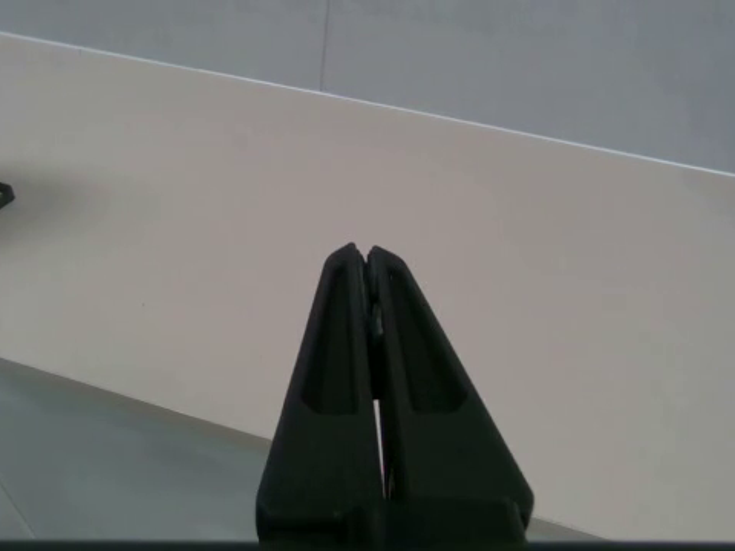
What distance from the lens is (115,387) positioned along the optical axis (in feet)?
1.05

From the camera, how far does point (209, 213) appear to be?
1.503 ft

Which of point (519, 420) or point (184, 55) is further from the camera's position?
point (184, 55)

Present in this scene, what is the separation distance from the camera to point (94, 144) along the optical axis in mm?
523

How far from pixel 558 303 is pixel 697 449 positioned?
13.5 cm

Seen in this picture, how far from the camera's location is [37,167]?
46.9 centimetres

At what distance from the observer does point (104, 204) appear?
1.452 feet

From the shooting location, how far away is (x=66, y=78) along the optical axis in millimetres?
645

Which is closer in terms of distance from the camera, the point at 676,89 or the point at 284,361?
the point at 284,361

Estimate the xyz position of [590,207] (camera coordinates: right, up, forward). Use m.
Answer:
(0.239, 0.074, 0.558)

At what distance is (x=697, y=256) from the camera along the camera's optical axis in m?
0.51

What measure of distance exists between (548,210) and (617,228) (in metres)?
0.07

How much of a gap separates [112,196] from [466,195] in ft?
1.18

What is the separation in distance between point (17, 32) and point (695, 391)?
3.224ft

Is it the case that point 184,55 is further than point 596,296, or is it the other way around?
point 184,55

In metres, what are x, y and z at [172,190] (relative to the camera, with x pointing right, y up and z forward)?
(-0.194, 0.084, 0.478)

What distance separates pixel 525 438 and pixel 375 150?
38.3 centimetres

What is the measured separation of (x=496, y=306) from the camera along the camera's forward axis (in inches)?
16.15

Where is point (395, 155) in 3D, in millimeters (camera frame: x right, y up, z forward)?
(32, 144, 601)

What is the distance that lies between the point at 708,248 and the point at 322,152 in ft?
1.37

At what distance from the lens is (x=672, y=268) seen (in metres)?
0.48
